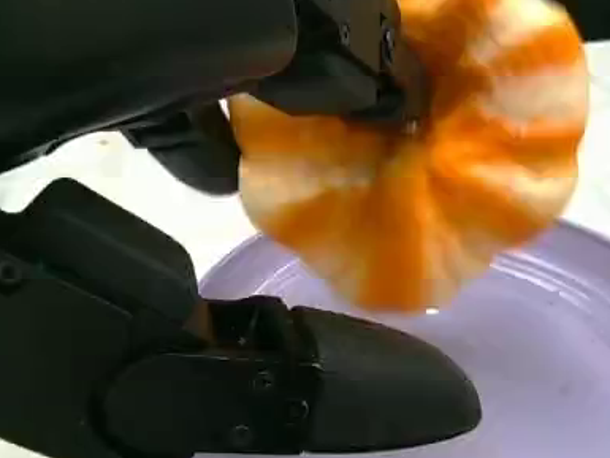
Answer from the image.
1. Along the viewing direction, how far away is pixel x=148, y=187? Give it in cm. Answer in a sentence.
Judging by eye, pixel x=148, y=187 is 39.3 cm from the camera.
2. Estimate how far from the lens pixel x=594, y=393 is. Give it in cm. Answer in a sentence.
The distance between the camera and pixel x=594, y=393 comes out to 23.0 cm.
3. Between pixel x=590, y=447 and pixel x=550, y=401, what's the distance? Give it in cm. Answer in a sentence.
Measured in 3D, the distance from pixel x=590, y=447 to pixel x=550, y=401 is 2.2 cm.
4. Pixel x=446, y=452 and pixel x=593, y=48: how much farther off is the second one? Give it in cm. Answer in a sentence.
Compared with pixel x=446, y=452, pixel x=593, y=48 is farther from the lens by 31.4 cm.
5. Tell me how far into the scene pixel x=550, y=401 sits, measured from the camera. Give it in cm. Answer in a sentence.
The distance between the lens and pixel x=550, y=401 is 23.1 cm.
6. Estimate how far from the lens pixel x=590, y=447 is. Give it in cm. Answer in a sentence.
From the viewpoint of this photo, pixel x=590, y=447 is 21.3 cm away.
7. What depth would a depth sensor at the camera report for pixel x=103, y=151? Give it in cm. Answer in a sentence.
The camera sees pixel x=103, y=151 at a depth of 43.7 cm.
